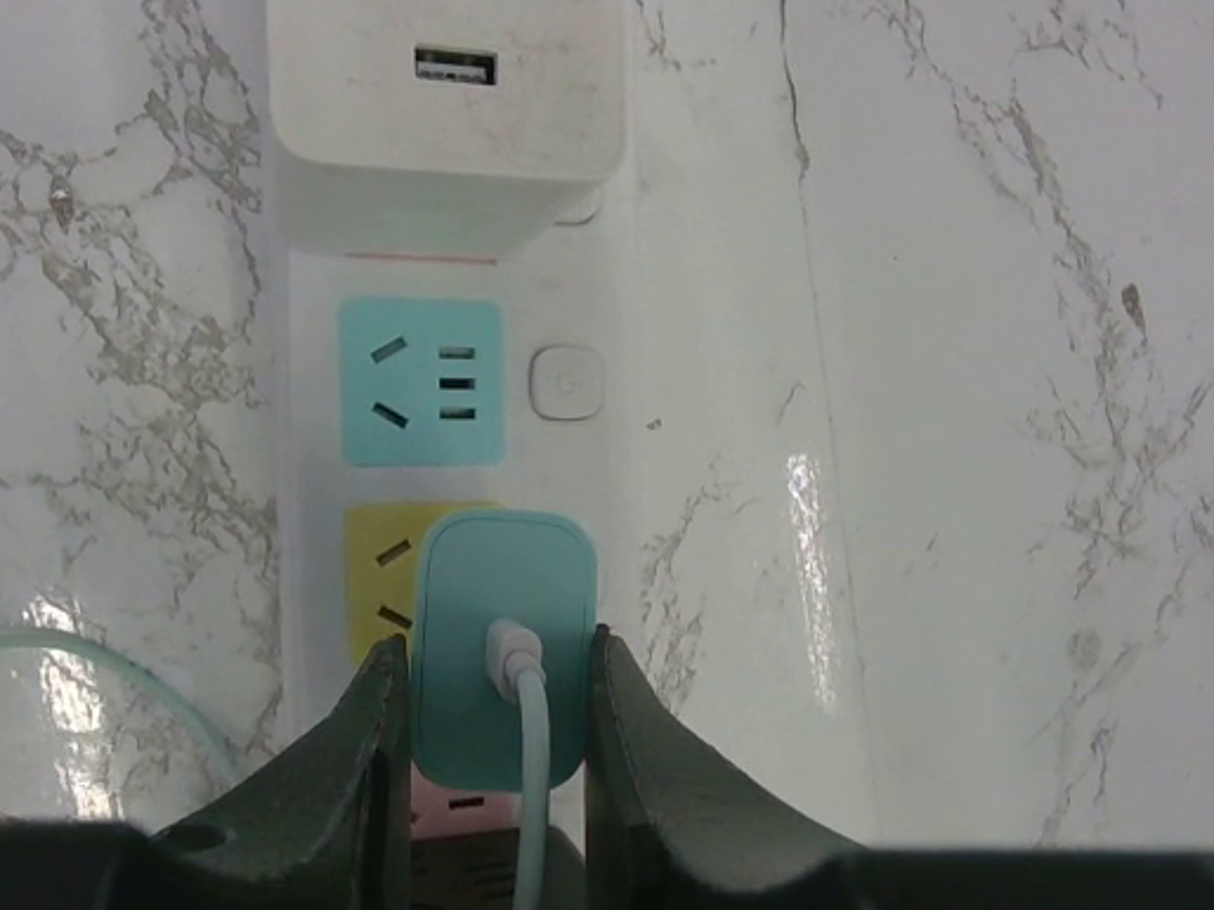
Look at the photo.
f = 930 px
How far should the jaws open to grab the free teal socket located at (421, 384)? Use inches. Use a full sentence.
The true width of the free teal socket located at (421, 384) is 1.3 in.
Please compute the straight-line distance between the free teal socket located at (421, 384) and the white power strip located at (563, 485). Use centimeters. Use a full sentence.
The actual distance between the free teal socket located at (421, 384) and the white power strip located at (563, 485) is close to 3.7 cm.
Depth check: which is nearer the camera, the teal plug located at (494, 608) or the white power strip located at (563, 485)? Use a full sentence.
In the depth comparison of the teal plug located at (494, 608) and the white power strip located at (563, 485), the closer one is the teal plug.
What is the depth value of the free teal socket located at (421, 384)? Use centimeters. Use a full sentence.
Looking through the camera, the free teal socket located at (421, 384) is about 19.2 cm away.
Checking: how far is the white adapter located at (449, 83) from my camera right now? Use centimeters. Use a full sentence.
In camera coordinates, the white adapter located at (449, 83) has a depth of 13.4 cm.
